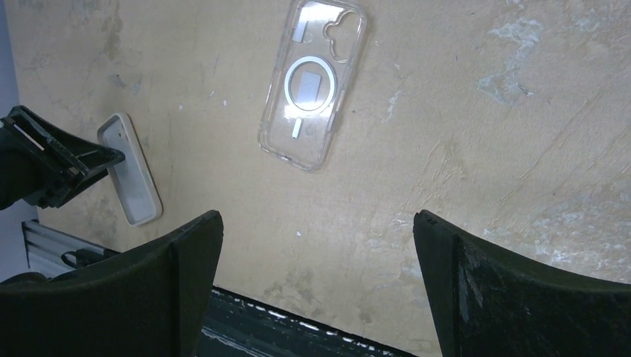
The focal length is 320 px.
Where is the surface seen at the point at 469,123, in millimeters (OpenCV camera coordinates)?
(115, -48, 251)

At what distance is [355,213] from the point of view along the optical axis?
0.309 meters

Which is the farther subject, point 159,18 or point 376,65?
point 159,18

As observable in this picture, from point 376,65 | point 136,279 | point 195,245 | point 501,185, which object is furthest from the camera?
point 376,65

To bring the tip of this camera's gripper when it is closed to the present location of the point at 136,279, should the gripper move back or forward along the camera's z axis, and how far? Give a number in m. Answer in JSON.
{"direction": "back", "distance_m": 0.070}

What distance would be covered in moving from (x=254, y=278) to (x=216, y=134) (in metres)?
0.173

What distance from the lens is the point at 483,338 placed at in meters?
0.087

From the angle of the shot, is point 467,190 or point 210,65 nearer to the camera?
point 467,190

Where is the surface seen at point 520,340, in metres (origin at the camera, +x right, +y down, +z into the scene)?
(0.044, 0.035, 0.071)

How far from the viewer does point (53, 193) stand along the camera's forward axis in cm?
37.0

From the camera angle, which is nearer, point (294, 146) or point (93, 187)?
point (294, 146)

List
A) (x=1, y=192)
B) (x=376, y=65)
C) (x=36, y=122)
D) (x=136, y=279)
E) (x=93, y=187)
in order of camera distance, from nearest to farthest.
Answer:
(x=136, y=279) → (x=376, y=65) → (x=1, y=192) → (x=36, y=122) → (x=93, y=187)

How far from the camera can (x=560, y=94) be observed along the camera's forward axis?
0.222 m

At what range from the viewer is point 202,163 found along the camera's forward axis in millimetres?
389

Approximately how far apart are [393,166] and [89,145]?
380 millimetres

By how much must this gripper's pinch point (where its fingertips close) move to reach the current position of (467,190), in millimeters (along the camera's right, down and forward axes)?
(119, -10, 110)

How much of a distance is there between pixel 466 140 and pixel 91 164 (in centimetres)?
41.9

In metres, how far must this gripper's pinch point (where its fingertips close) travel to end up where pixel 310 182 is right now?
0.176

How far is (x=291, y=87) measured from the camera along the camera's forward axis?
31.6 centimetres

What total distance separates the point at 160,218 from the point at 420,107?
1.211 ft

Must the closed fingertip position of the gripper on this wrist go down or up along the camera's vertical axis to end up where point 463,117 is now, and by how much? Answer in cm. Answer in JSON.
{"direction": "up", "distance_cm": 6.7}

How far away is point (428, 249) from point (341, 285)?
0.216m

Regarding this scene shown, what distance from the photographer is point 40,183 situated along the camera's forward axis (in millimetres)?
357

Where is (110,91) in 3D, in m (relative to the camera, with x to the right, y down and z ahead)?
(-0.293, -0.129, 0.444)

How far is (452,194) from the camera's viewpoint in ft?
0.871

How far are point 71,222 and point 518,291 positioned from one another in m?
0.682

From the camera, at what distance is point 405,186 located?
0.926ft
